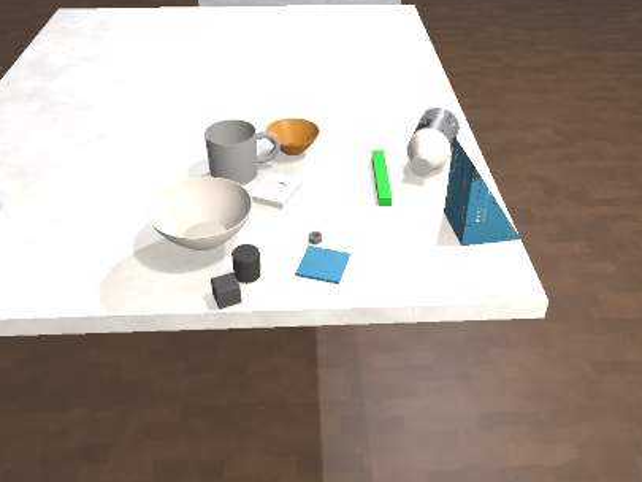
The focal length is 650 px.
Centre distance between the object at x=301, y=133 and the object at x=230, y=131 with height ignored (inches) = 4
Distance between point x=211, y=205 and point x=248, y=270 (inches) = 5
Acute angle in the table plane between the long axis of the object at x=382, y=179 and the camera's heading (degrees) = 1
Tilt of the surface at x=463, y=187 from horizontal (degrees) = 89
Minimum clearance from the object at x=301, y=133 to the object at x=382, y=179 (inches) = 3
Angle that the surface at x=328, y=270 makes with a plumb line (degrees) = 89
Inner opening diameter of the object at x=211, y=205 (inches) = 5
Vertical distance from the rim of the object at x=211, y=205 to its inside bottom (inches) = 2
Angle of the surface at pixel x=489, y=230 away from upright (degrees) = 0
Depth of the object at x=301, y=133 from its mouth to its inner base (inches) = 1
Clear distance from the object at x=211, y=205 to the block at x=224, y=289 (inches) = 2
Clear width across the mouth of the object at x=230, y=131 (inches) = 3
